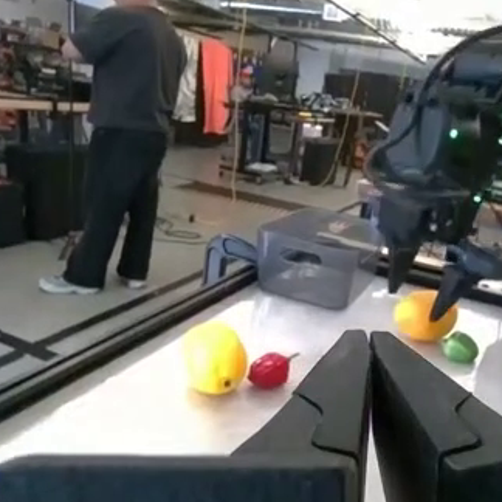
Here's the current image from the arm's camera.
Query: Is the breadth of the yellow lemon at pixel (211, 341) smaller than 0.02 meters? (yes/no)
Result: No.
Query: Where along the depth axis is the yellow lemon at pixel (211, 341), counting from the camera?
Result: 40.3 centimeters from the camera.
